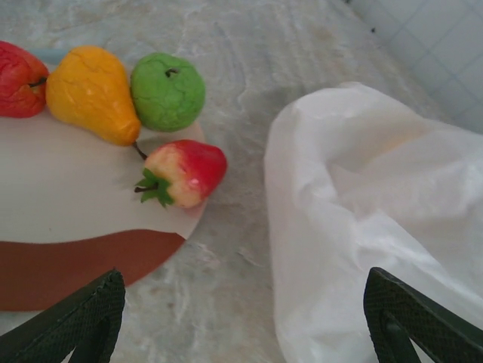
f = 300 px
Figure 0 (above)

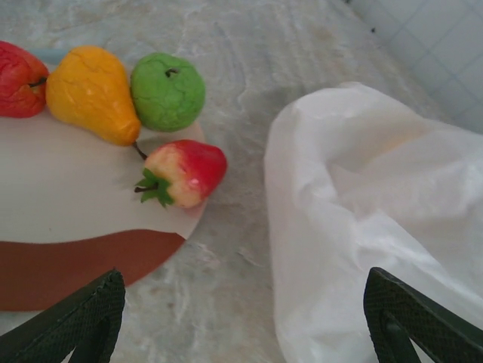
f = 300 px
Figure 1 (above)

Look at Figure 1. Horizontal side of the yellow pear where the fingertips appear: right
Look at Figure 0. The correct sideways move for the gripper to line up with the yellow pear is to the left.
